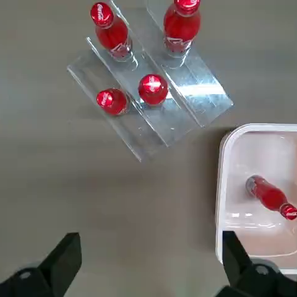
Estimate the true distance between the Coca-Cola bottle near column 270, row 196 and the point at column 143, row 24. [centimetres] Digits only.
48.5
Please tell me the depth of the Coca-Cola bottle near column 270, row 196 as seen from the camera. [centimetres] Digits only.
49.7
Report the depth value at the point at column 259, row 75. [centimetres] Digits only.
56.6
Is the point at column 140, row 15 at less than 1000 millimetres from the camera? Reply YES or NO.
YES.
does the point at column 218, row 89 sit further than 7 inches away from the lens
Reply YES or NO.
YES.
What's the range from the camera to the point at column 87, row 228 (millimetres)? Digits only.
661
